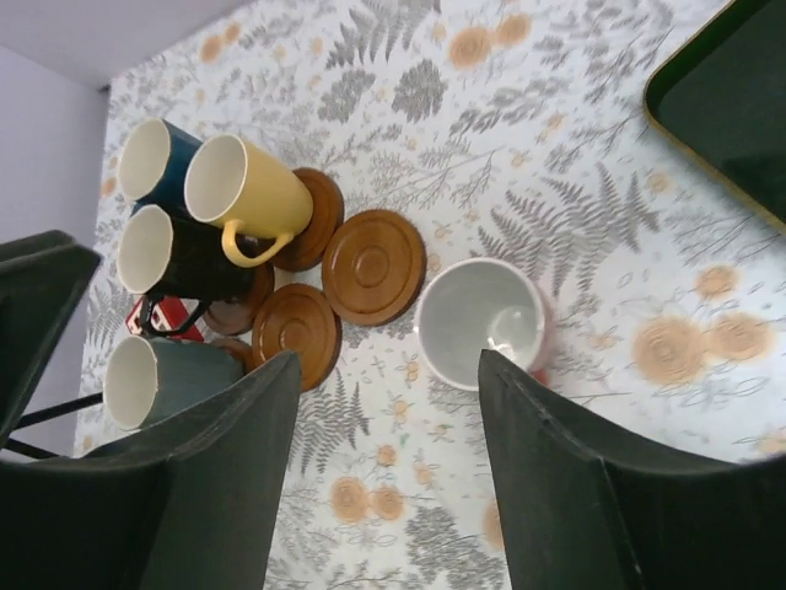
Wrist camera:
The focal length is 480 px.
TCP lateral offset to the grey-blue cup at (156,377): left 0.201 m
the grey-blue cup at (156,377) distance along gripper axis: 0.130 m
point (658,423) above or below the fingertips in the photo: below
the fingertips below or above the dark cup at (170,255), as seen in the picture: below
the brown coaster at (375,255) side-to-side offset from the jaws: left 0.017 m
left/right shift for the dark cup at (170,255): left 0.195 m
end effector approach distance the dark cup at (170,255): 0.219 m
